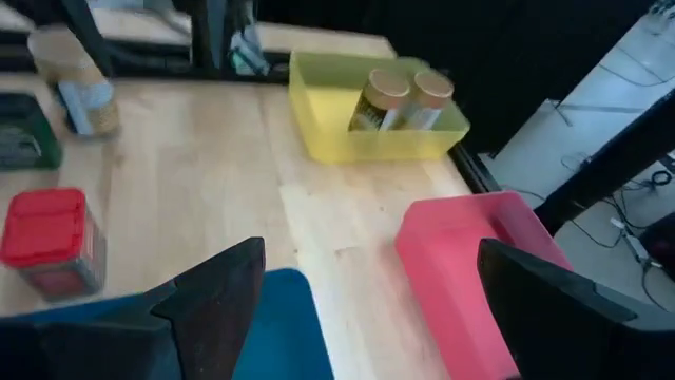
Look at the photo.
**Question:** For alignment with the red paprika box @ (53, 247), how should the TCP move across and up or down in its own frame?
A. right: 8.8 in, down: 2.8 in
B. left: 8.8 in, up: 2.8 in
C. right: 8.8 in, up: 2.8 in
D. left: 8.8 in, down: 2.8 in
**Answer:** D

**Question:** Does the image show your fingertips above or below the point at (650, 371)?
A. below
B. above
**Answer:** B

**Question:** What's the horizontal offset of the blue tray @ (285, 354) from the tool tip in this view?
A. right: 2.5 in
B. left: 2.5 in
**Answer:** B

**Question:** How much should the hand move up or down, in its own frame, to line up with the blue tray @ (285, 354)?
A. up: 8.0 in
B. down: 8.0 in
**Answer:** B

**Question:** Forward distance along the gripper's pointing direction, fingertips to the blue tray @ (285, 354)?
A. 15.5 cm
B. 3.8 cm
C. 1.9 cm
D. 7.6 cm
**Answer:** A

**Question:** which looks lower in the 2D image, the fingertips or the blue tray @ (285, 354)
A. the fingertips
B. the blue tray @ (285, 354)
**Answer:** B

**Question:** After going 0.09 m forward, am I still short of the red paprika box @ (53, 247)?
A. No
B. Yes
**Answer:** B

